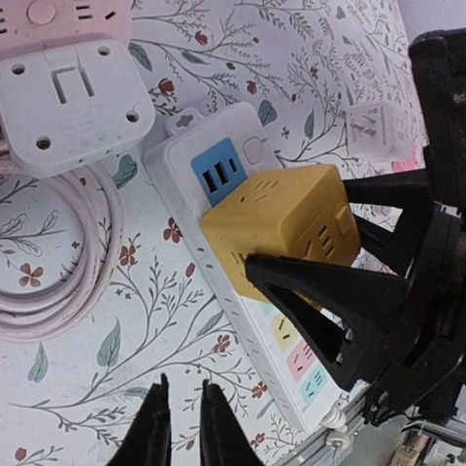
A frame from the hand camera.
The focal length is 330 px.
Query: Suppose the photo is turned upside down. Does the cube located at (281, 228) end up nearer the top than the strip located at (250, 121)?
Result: yes
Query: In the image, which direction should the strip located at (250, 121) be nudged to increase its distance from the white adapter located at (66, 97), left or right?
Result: right
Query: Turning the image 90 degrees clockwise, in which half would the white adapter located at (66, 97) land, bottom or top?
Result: top
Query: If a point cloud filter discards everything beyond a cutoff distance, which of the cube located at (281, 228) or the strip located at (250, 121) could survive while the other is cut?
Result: the cube
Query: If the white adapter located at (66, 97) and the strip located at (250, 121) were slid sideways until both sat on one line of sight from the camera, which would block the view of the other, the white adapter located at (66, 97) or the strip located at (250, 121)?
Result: the white adapter
